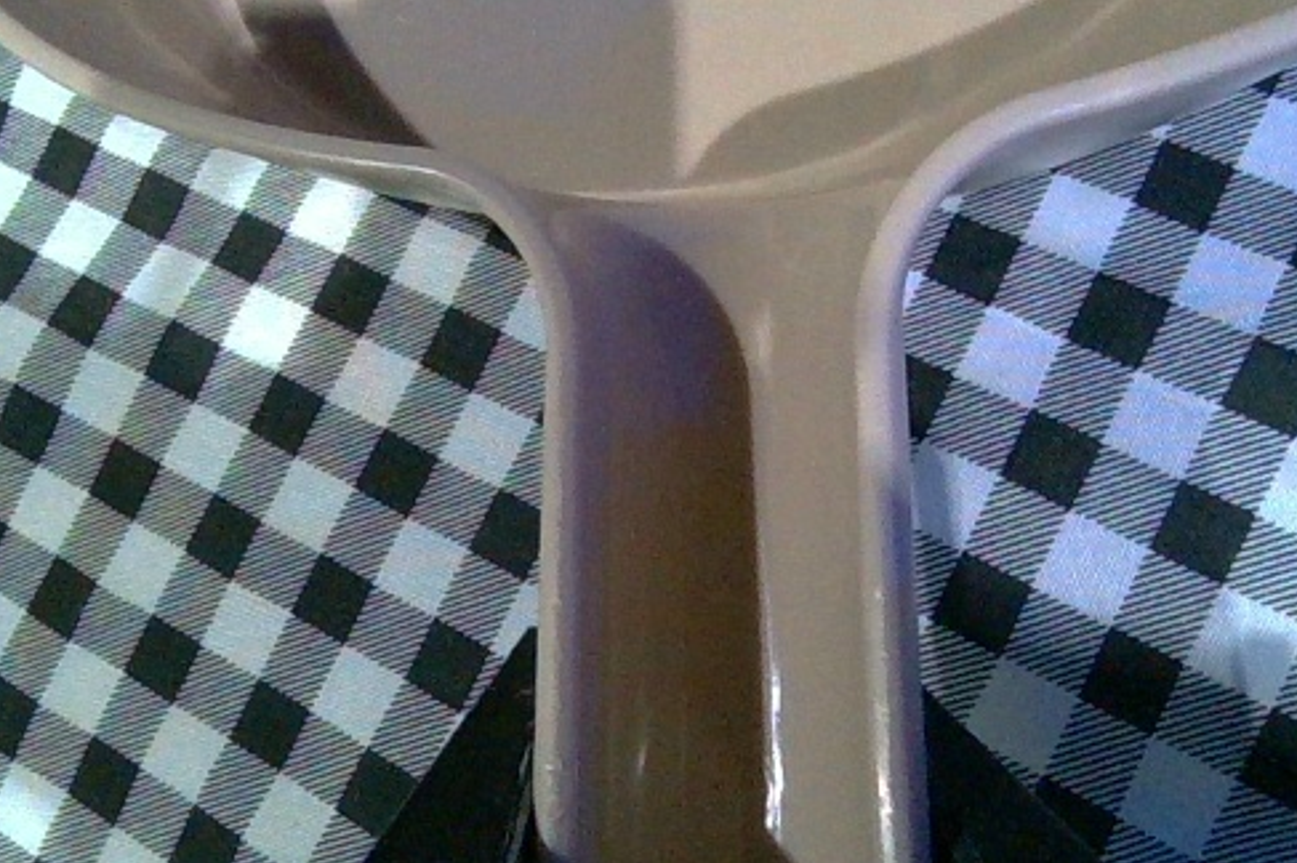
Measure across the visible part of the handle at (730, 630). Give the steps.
Real size ≈ 2.7 cm
Edges: (544, 633), (911, 628)
Size in the image = √((911 − 544)² + (633 − 628)²) = 367 px
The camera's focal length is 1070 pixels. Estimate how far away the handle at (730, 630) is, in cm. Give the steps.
Distance = focal length × real size ÷ size in the image = 1070 × 2.7 ÷ 367 = 7.9 cm
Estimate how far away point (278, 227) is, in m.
0.164
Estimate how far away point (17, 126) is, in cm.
18.1
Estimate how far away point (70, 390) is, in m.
0.168
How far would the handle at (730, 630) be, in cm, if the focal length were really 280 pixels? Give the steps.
Distance = focal length × real size ÷ size in the image = 280 × 2.7 ÷ 367 = 2.1 cm
